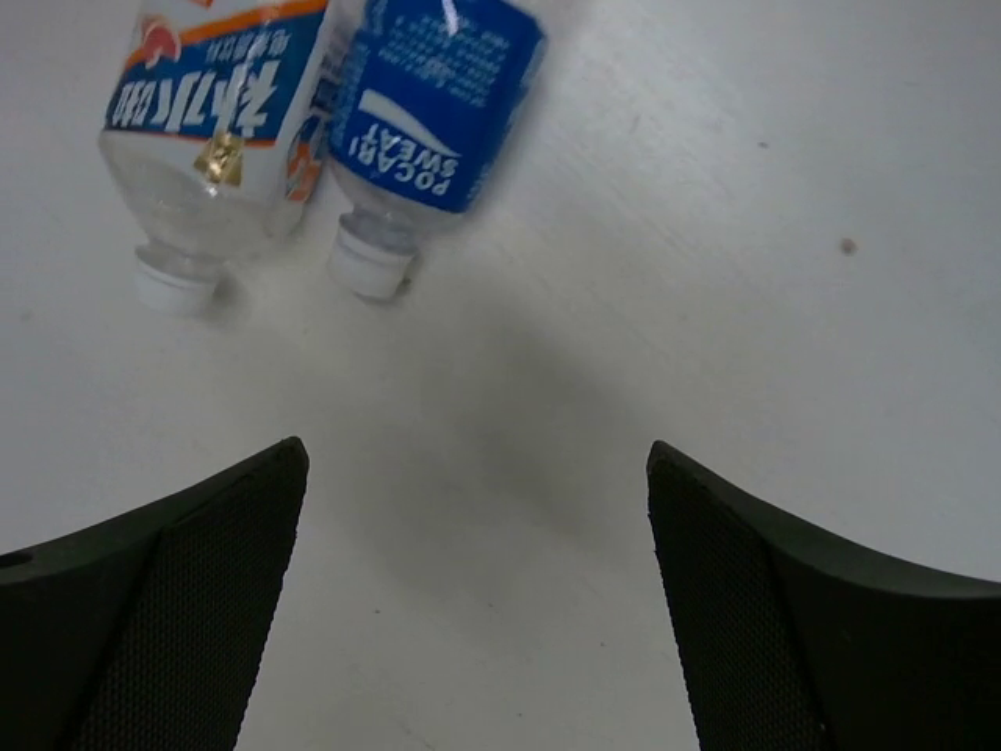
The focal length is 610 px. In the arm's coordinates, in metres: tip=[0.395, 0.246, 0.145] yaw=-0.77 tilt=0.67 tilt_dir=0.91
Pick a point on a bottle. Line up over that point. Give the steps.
Bottle: pixel (435, 74)
Spot straight below the gripper: (512, 357)
Offset right in the picture ~ -0.021 m
Offset up in the picture ~ 0.102 m
Picture right, in the arm's axes = (cos(yaw), sin(yaw)) = (cos(-0.77), sin(-0.77)) = (0.718, -0.696)
Picture up, in the arm's axes = (-sin(yaw), cos(yaw)) = (0.696, 0.718)
Move = offset right * picture right + offset up * picture up = -0.021 * (0.718, -0.696) + 0.102 * (0.696, 0.718) = (0.056, 0.088) m
New position = tip + move = (0.395, 0.246) + (0.056, 0.088) = (0.451, 0.334) m
Length of the move = sqrt(0.056**2 + 0.088**2) = 0.104 m
Lined up already (within 0.02 m)? 0.104 >= 0.02, so no
